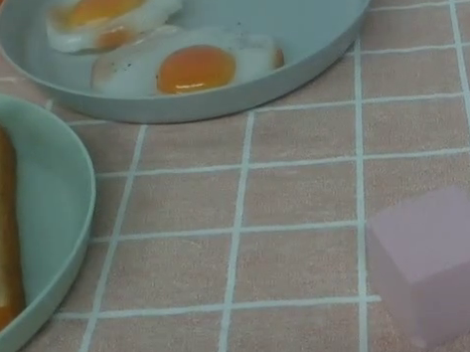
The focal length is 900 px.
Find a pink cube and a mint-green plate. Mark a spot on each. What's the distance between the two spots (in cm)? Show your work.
Pink cube: pixel (439, 264), depth ≈ 27.4 cm
Mint-green plate: pixel (56, 206), depth ≈ 35.8 cm
Gap in the image plane ≈ 14.4 cm
Depth gap = 35.8 − 27.4 = 8.4 cm
Distance = √(gap in the image plane² + depth gap²) = √(14.4² + 8.4²) = 16.7 cm
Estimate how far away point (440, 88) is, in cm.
40.1
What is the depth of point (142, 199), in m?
0.367
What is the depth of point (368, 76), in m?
0.414
